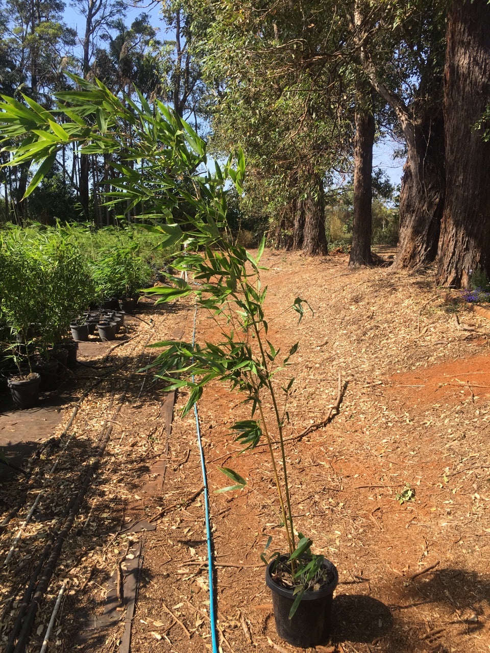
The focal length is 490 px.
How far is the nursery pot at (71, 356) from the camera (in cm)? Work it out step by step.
Edges: (71, 340), (71, 369)
Physical size ~ 35.6 cm
Apparent size = 369 - 340 = 29 px
Distance = focal length * physical size / apparent size = 490 * 35.6 / 29 = 601.5 cm
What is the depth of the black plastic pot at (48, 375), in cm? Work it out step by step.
Edges: (49, 360), (49, 391)
Physical size ~ 34.3 cm
Apparent size = 391 - 360 = 31 px
Distance = focal length * physical size / apparent size = 490 * 34.3 / 31 = 542.2 cm
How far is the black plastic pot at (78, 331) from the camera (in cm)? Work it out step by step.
Edges: (70, 330), (88, 330)
Physical size ~ 28.8 cm
Apparent size = 88 - 70 = 18 px
Distance = focal length * physical size / apparent size = 490 * 28.8 / 18 = 784.0 cm
